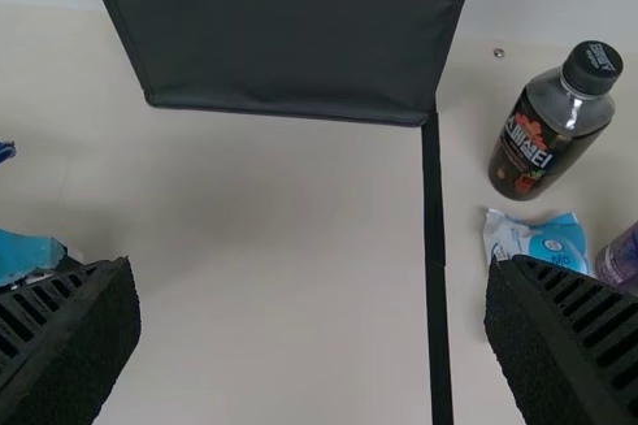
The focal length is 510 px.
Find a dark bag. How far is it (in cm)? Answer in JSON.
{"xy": [286, 21], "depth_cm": 42.6}
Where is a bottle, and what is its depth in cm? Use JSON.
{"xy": [563, 109], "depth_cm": 40.1}
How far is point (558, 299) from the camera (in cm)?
9.6
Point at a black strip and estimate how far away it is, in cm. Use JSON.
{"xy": [430, 134], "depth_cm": 53.7}
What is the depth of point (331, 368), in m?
0.424
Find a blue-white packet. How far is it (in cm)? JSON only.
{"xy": [554, 239], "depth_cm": 43.1}
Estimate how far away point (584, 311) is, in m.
0.089
